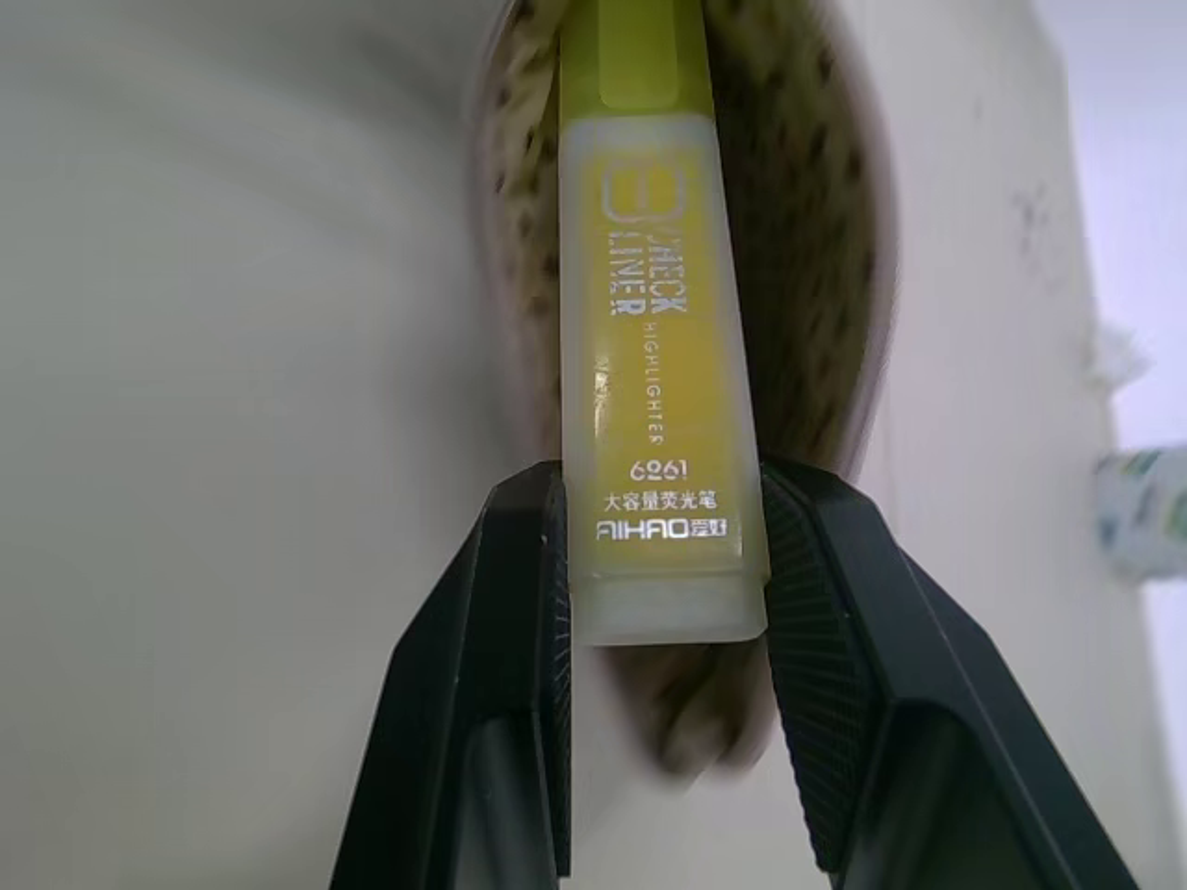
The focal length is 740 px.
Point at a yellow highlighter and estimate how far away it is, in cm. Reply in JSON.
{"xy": [670, 566], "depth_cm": 8.5}
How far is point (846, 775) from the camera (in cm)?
6.3
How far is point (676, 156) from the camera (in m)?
0.109
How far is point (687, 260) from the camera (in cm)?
10.2
